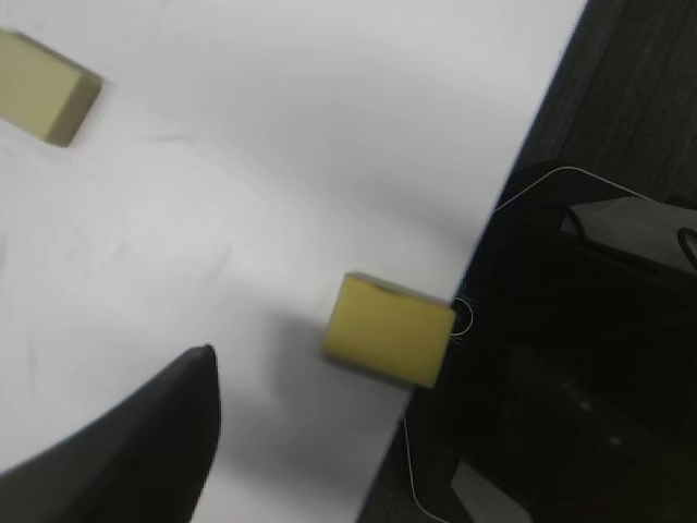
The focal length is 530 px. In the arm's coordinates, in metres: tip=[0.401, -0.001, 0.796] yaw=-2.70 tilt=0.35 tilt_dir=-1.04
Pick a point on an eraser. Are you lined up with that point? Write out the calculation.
Eraser: at (390, 330)
Spot straight below the gripper: (359, 361)
Offset right in the picture ≈ 0.008 m
Offset up in the picture ≈ 0.008 m
Picture right, in the arm's axes = (cos(yaw), sin(yaw)) = (cos(-2.70), sin(-2.70)) = (-0.904, -0.427)
Picture up, in the arm's axes = (-sin(yaw), cos(yaw)) = (0.427, -0.904)
Move = offset right × picture right + offset up × picture up = 0.008 × (-0.904, -0.427) + 0.008 × (0.427, -0.904) = (-0.004, -0.011) m
Target = tip + move = (0.401, -0.001) + (-0.004, -0.011) = (0.397, -0.012) m
Distance to move = √((-0.004)² + (-0.011)²) = 0.012 m
Lined up (within 0.02 m)? 0.012 < 0.02, so yes
